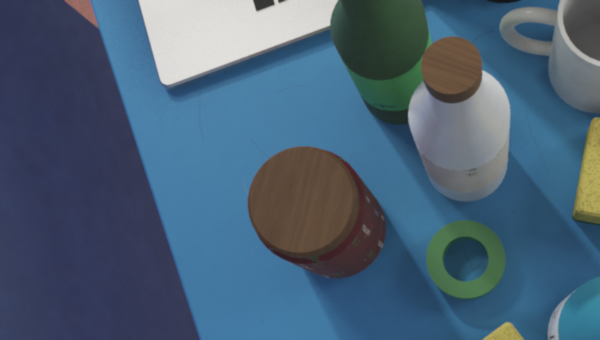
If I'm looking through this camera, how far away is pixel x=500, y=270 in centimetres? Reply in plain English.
Pixel x=500, y=270 sits about 62.7 cm away.
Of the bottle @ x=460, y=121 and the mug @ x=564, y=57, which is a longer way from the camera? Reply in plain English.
The mug sits farther back.
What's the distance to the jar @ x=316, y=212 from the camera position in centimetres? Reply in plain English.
About 54.5 cm from the camera.
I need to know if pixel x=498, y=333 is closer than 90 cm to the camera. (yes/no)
Yes
